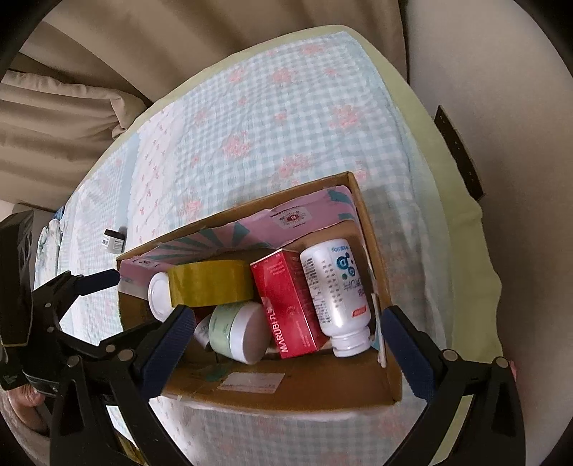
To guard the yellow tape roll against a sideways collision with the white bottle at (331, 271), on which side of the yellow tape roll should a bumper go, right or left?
right
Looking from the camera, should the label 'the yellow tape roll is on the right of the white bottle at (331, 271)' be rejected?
yes
